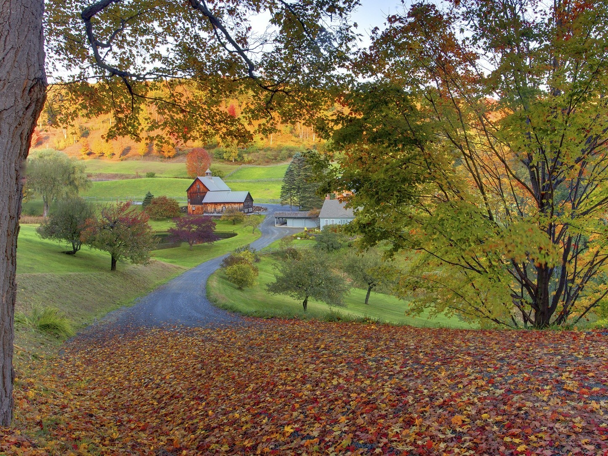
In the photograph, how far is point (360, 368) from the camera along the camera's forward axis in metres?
6.14

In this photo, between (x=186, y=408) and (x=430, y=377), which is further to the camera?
(x=186, y=408)

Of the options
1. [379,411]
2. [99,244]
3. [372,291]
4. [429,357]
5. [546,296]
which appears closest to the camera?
[379,411]

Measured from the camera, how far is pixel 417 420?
403 centimetres

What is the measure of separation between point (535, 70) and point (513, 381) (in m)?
5.83

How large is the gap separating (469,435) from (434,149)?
6244mm

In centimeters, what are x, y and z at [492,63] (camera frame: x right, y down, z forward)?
(403, -349, 830)

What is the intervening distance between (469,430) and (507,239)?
161 inches

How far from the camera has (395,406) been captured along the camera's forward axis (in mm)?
4522

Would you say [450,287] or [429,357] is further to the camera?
[450,287]

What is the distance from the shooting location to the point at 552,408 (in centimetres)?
379

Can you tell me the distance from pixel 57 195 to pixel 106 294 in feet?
108

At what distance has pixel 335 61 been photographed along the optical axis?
893cm

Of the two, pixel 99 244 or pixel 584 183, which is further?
pixel 99 244

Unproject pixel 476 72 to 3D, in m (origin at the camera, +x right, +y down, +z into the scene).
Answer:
(3.71, -3.34, 8.39)

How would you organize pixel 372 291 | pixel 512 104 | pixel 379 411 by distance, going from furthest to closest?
pixel 372 291 → pixel 512 104 → pixel 379 411

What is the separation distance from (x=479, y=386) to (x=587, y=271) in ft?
20.7

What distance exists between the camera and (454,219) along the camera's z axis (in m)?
7.48

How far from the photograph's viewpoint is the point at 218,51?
30.8 feet

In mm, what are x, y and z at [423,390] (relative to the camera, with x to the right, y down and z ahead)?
(1454, 1962, 4787)

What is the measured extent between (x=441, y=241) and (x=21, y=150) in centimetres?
636

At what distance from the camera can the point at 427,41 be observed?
8.38 m

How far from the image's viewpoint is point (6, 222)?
402cm
